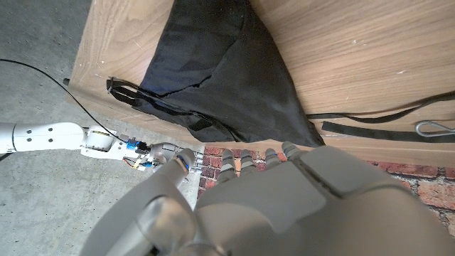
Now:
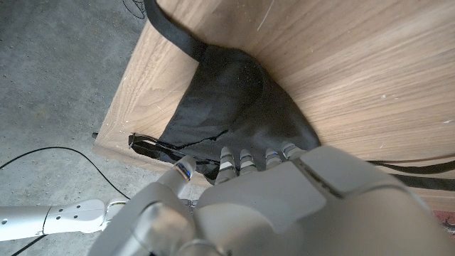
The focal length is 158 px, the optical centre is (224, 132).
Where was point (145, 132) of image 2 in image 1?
[124, 77]
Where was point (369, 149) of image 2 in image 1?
[337, 100]
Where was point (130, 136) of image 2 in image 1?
[108, 81]
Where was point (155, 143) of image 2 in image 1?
[136, 90]
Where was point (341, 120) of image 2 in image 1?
[316, 68]
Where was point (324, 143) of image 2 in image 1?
[300, 93]
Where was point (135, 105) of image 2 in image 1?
[110, 40]
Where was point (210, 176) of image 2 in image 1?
[193, 128]
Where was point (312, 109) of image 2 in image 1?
[291, 53]
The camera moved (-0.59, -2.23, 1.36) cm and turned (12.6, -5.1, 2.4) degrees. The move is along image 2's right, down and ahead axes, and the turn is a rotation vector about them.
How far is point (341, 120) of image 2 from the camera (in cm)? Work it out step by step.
Same point in image 1: (316, 68)
Lens distortion: small, but non-square pixels can throw off triangulation
Depth by eye ~ 18.0 cm
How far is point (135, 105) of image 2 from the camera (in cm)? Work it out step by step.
Same point in image 1: (110, 40)
Lens distortion: small, but non-square pixels can throw off triangulation
Depth by eye ~ 25.2 cm
